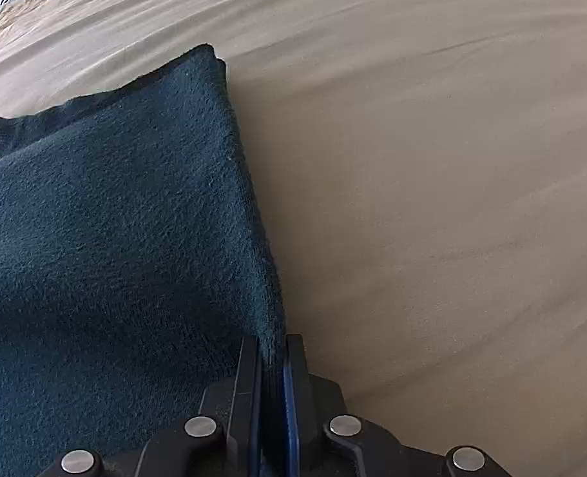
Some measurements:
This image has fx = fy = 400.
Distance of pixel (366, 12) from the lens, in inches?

Around 11.0 in.

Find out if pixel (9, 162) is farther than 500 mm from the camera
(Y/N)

N

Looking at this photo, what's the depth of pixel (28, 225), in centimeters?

About 17.9 cm.

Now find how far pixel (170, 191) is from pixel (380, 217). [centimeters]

Close to 9.5 cm.

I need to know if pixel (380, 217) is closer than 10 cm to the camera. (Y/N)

N

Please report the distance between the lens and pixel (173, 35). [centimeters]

Approximately 31.0 cm.

